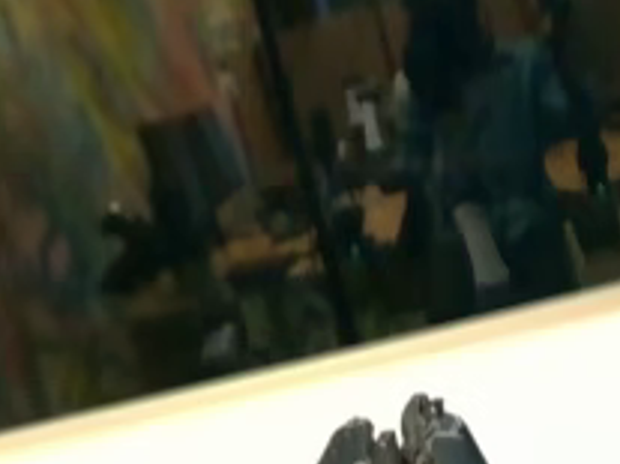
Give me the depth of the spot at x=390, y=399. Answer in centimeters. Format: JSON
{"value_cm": 76}
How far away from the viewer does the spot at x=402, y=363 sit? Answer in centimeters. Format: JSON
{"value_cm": 76}
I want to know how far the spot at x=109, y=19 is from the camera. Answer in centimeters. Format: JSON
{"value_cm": 78}
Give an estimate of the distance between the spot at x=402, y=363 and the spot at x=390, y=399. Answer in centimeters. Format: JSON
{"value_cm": 3}
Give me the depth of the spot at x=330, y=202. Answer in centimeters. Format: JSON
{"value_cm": 79}
